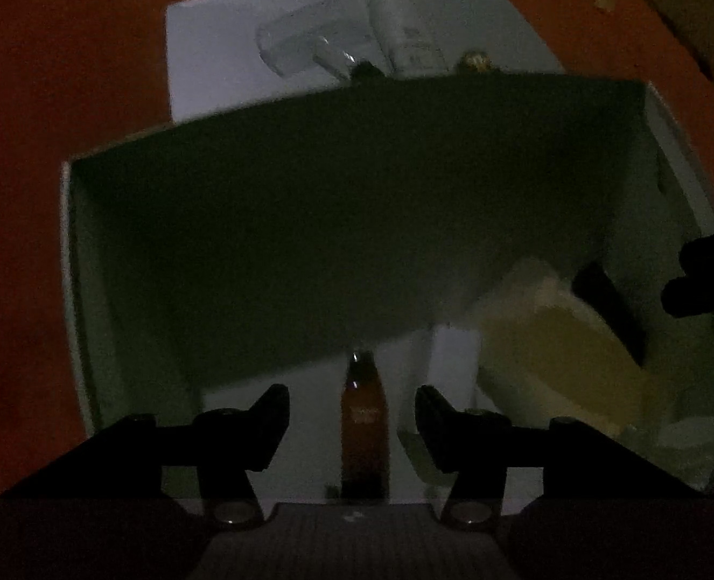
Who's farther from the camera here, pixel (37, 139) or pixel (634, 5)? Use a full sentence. Of the two, pixel (37, 139) and pixel (634, 5), the farther is pixel (634, 5).
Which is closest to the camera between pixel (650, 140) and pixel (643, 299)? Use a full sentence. Of pixel (650, 140) and pixel (643, 299), the lower depth value goes to pixel (650, 140).
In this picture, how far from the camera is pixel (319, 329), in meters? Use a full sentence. Along the camera's viewing axis, pixel (319, 329) is 0.253 m out.
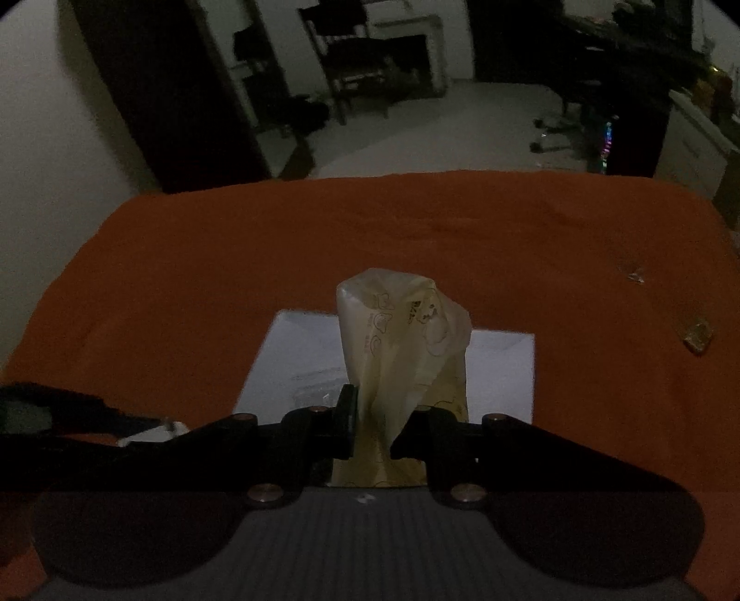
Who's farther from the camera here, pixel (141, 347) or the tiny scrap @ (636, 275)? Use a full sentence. Of the two, pixel (141, 347) and the tiny scrap @ (636, 275), the farther is pixel (141, 347).
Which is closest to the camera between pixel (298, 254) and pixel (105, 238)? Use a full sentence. Of pixel (298, 254) and pixel (105, 238), the lower depth value goes to pixel (298, 254).
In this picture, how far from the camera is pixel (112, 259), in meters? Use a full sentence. Along the camera's viewing axis, pixel (112, 259) is 0.841 m out.
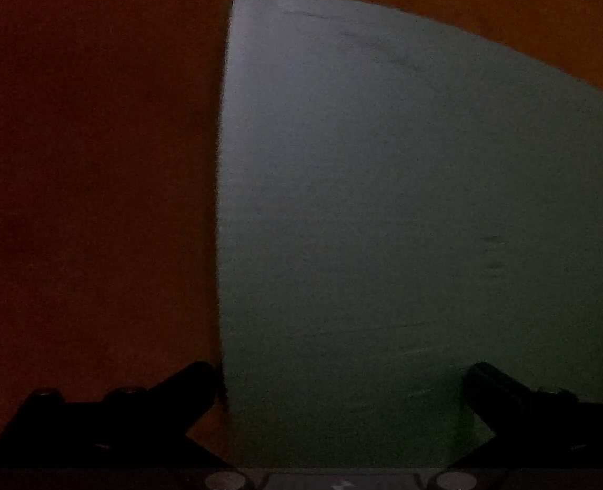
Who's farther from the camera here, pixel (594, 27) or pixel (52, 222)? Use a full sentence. Of the two, pixel (594, 27) and pixel (52, 222), the farther is pixel (594, 27).
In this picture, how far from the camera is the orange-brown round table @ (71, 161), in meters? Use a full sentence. Along the camera's viewing axis, the orange-brown round table @ (71, 161) is 0.283 m out.
